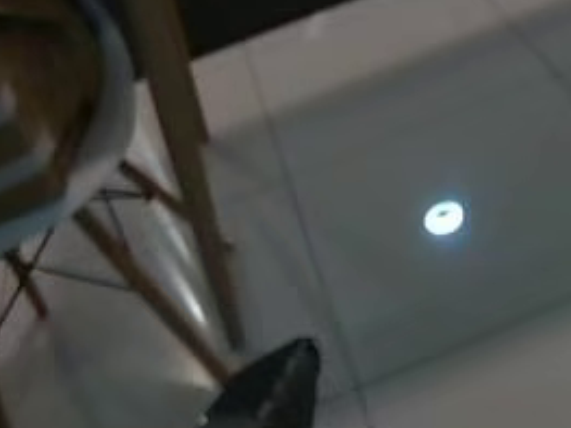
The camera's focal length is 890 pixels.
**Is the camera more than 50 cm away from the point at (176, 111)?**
yes

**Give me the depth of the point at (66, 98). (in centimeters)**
108.3 cm

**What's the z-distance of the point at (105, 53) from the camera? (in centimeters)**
121.2 cm

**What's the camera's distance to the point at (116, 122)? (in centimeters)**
111.3 cm

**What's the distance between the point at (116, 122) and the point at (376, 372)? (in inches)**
18.4 in

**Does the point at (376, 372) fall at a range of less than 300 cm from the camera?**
yes

